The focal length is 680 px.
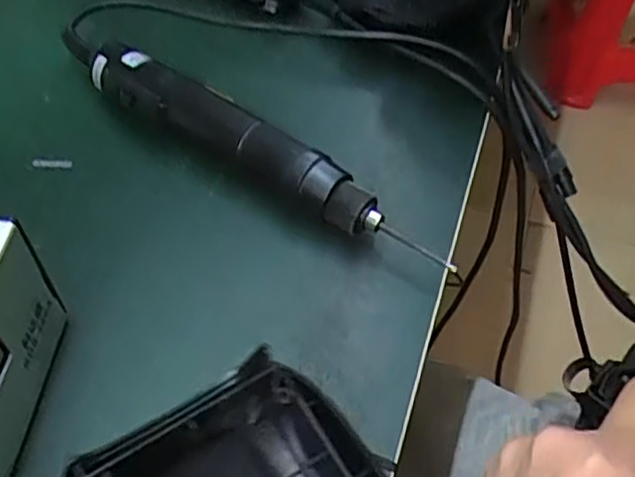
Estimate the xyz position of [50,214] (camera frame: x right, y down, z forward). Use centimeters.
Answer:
(-14.9, -1.3, 37.7)

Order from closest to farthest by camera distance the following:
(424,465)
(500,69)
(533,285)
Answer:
(500,69) → (424,465) → (533,285)

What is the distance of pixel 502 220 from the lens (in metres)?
0.526

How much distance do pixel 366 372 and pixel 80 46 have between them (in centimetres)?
27.2

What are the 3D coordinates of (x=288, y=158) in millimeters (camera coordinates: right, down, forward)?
(-15, -42, 353)

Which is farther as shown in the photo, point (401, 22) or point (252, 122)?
point (401, 22)

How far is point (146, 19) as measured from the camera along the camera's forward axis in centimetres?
45.9

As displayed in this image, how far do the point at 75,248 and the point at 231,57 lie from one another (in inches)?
7.01

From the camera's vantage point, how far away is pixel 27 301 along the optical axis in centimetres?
28.6

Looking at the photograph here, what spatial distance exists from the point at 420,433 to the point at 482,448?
4.4 cm

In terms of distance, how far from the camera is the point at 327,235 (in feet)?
1.136

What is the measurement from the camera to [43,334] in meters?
0.299

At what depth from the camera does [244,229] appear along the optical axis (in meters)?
0.358

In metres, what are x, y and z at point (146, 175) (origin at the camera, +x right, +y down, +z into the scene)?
(-0.096, -0.036, 0.381)

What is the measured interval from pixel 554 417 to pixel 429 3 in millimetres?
297

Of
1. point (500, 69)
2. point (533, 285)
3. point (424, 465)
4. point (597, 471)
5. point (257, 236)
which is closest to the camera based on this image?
point (597, 471)

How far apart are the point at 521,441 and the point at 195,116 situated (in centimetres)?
23.7

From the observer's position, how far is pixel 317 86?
17.70 inches

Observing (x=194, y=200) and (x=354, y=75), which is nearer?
(x=194, y=200)

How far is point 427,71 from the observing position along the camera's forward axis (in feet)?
1.370

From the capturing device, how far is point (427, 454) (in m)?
0.481

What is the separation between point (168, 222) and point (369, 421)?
15.0 cm

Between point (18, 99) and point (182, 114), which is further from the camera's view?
point (18, 99)
